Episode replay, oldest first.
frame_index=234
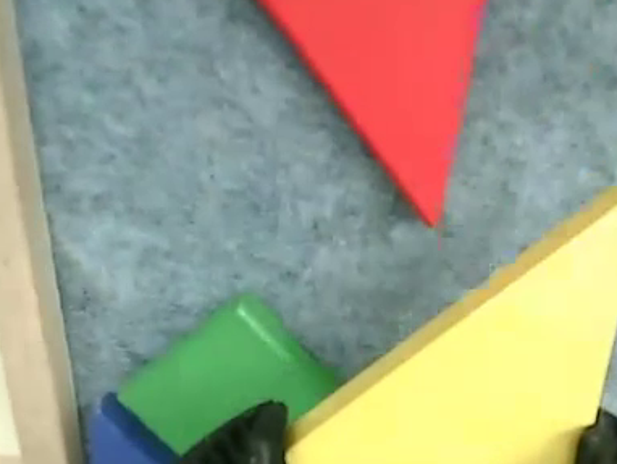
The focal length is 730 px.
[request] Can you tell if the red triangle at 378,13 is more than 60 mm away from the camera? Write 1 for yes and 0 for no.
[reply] 1
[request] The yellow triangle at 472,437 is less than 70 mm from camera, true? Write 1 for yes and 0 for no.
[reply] 0
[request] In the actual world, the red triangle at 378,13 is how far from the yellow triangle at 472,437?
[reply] The segment joining the red triangle at 378,13 and the yellow triangle at 472,437 has a length of 68 mm.
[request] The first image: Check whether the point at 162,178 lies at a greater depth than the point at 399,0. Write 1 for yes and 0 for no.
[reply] 1
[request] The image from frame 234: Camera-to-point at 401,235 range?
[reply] The camera is separated from the point at 401,235 by 136 mm.
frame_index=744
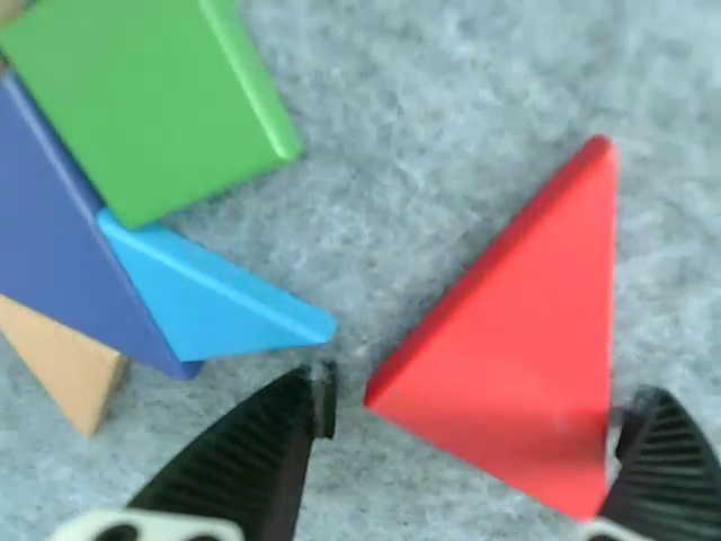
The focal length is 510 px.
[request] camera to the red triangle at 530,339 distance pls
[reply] The distance from the camera to the red triangle at 530,339 comes out to 88 mm.
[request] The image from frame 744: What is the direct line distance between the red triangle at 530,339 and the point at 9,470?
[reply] Straight-line distance, the red triangle at 530,339 to the point at 9,470: 154 mm.
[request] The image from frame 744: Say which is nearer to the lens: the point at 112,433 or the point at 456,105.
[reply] In the comparison between the point at 112,433 and the point at 456,105, the closer to the camera is the point at 456,105.
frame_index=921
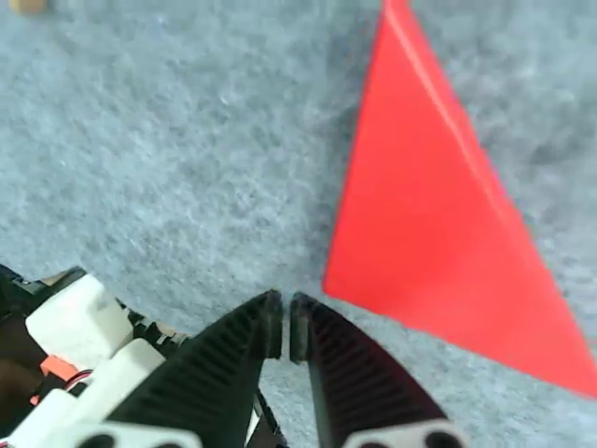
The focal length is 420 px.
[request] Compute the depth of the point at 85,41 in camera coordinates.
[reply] The camera sees the point at 85,41 at a depth of 99 mm.
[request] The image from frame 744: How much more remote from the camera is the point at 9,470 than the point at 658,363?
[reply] The extra depth of the point at 9,470 over the point at 658,363 is 48 mm.
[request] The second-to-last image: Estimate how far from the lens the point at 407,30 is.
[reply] The camera depth at the point at 407,30 is 77 mm.
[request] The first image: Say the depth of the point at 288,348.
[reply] In camera coordinates, the point at 288,348 has a depth of 138 mm.
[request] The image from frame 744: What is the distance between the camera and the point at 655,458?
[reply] The camera is separated from the point at 655,458 by 87 mm.
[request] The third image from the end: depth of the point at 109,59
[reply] Seen from the camera, the point at 109,59 lies at a depth of 130 mm.
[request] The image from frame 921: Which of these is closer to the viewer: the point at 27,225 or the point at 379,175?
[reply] Of the point at 27,225 and the point at 379,175, the shallower in depth is the point at 379,175.
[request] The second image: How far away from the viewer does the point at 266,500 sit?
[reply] The range from the camera to the point at 266,500 is 82 mm.
